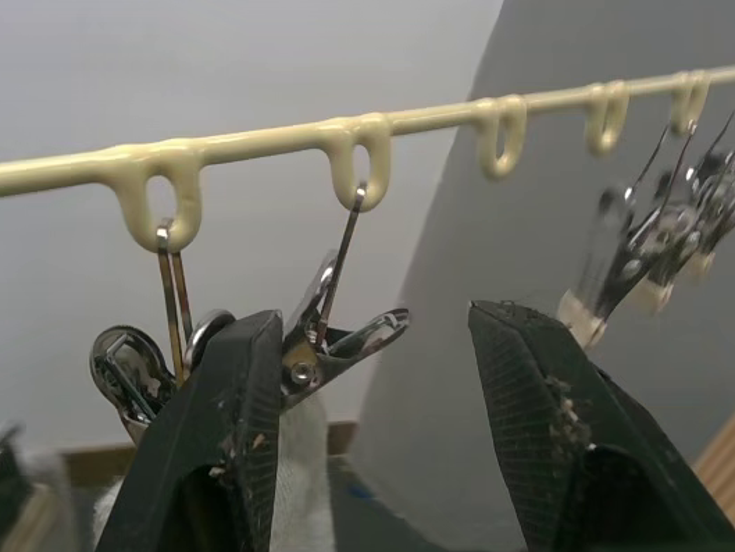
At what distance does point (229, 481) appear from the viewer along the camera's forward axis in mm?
63

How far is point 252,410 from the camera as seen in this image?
72mm

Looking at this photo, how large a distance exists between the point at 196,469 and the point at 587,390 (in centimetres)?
5.1

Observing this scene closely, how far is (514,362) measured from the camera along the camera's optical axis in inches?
3.28

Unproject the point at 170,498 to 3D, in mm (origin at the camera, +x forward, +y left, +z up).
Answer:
(60, 23, -25)

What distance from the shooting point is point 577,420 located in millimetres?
69

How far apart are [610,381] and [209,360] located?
0.06 meters

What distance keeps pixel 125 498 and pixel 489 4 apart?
91.3 cm

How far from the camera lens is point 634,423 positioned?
6.9 centimetres

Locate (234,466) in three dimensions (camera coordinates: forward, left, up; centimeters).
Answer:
(6.3, 1.6, -2.3)

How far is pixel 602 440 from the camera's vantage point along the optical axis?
0.07 metres

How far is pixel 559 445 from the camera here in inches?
2.75

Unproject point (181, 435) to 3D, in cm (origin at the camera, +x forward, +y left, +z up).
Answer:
(6.7, 2.4, -2.0)

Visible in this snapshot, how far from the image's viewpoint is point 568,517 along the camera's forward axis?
0.226 feet

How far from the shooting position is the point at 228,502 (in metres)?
0.06
